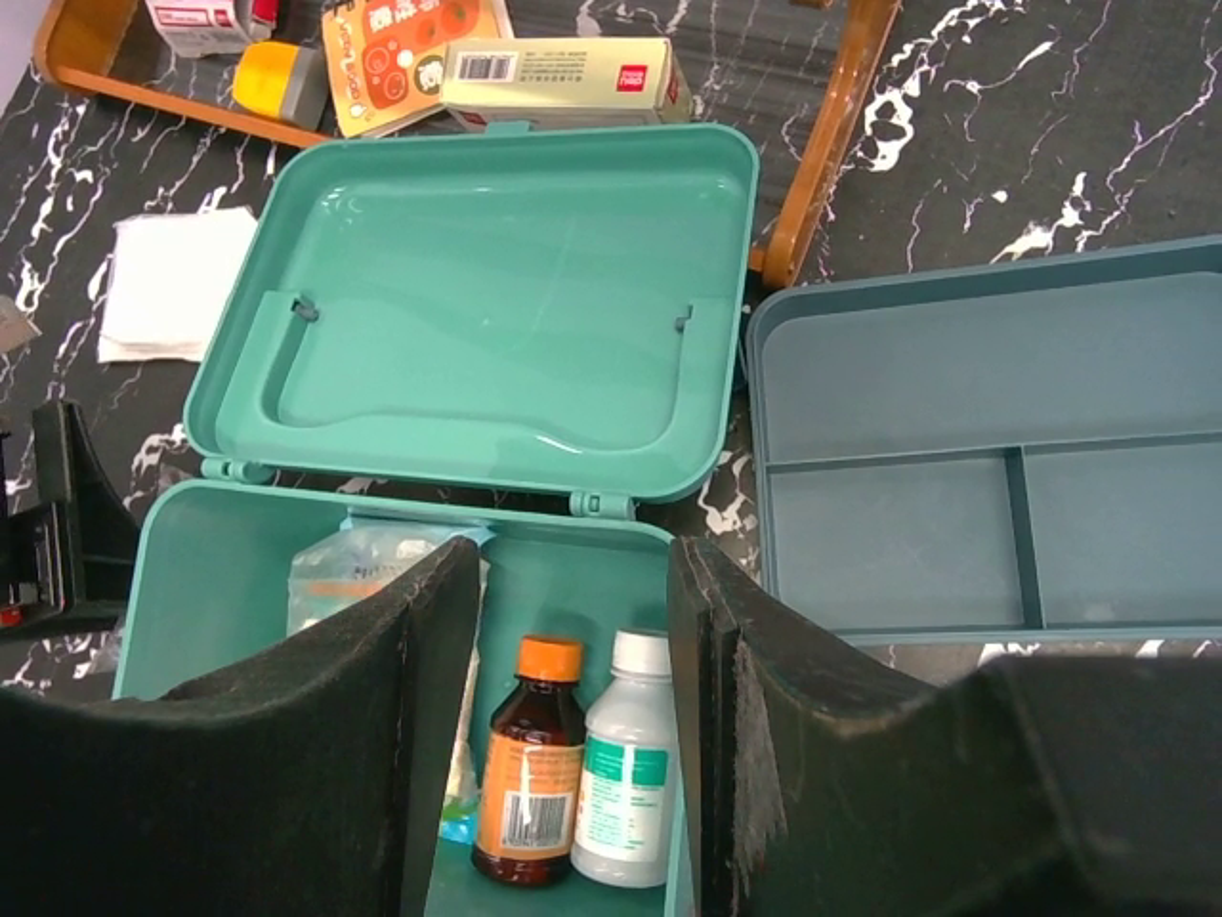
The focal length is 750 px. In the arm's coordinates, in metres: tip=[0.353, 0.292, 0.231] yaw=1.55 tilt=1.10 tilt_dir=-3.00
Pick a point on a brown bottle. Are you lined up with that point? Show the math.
Brown bottle: pixel (531, 768)
Going straight down, the gripper lands at: (715, 587)
Offset right in the picture ≈ -0.072 m
Offset up in the picture ≈ -0.076 m
Picture right, in the arm's axes = (cos(yaw), sin(yaw)) = (cos(1.55), sin(1.55)) = (0.021, 1.000)
Picture up, in the arm's axes = (-sin(yaw), cos(yaw)) = (-1.000, 0.021)
Move = offset right × picture right + offset up × picture up = -0.072 × (0.021, 1.000) + (-0.076) × (-1.000, 0.021) = (0.074, -0.074) m
Goal = tip + move = (0.353, 0.292) + (0.074, -0.074) = (0.427, 0.218) m
Length of the move = √(0.074² + (-0.074)²) = 0.105 m
Lined up (within 0.02 m)? 0.105 ≥ 0.02, so no
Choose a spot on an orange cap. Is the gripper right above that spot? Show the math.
Orange cap: pixel (545, 658)
Going straight down, the gripper lands at: (715, 587)
Offset right in the picture ≈ -0.069 m
Offset up in the picture ≈ -0.031 m
Picture right, in the arm's axes = (cos(yaw), sin(yaw)) = (cos(1.55), sin(1.55)) = (0.021, 1.000)
Picture up, in the arm's axes = (-sin(yaw), cos(yaw)) = (-1.000, 0.021)
Move = offset right × picture right + offset up × picture up = -0.069 × (0.021, 1.000) + (-0.031) × (-1.000, 0.021) = (0.030, -0.070) m
Goal = tip + move = (0.353, 0.292) + (0.030, -0.070) = (0.383, 0.222) m
Length of the move = √(0.030² + (-0.070)²) = 0.076 m
Lined up (within 0.02 m)? 0.076 ≥ 0.02, so no
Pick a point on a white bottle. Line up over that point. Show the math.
White bottle: pixel (631, 772)
Going straight down, the gripper lands at: (715, 587)
Offset right in the picture ≈ -0.029 m
Offset up in the picture ≈ -0.075 m
Picture right, in the arm's axes = (cos(yaw), sin(yaw)) = (cos(1.55), sin(1.55)) = (0.021, 1.000)
Picture up, in the arm's axes = (-sin(yaw), cos(yaw)) = (-1.000, 0.021)
Move = offset right × picture right + offset up × picture up = -0.029 × (0.021, 1.000) + (-0.075) × (-1.000, 0.021) = (0.074, -0.031) m
Goal = tip + move = (0.353, 0.292) + (0.074, -0.031) = (0.427, 0.261) m
Length of the move = √(0.074² + (-0.031)²) = 0.080 m
Lined up before moving (within 0.02 m)? 0.080 ≥ 0.02, so no
